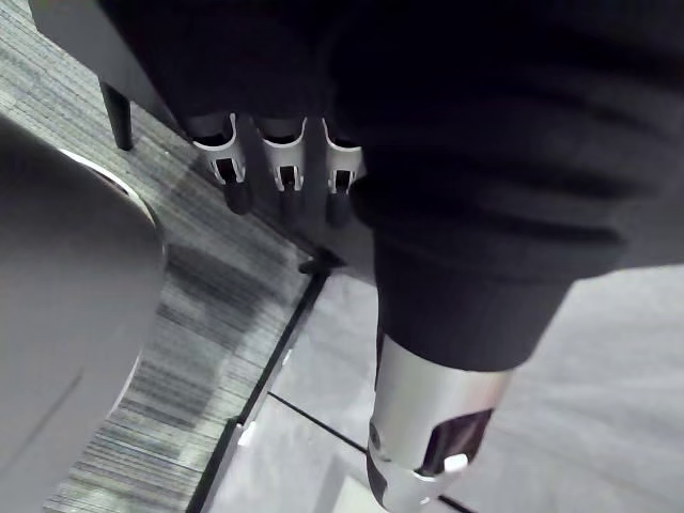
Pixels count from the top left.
<question>What's the distance to the surface at x=76, y=424 from the camera position?</question>
<answer>Depth: 14.9 cm.</answer>
<question>Estimate the camera's range to the surface at x=228, y=249.</question>
<answer>64.0 cm from the camera.</answer>
<question>How far is the surface at x=46, y=46 beyond the surface at x=432, y=457 as seen from the camera?</question>
<answer>Depth difference is 38.7 cm.</answer>
<question>Depth estimate for the surface at x=189, y=322, please.</question>
<answer>It's about 59.2 cm away.</answer>
<question>I'd like to know how much farther the surface at x=16, y=67 is than the surface at x=176, y=70 from where the camera is.</question>
<answer>Something like 41.0 cm.</answer>
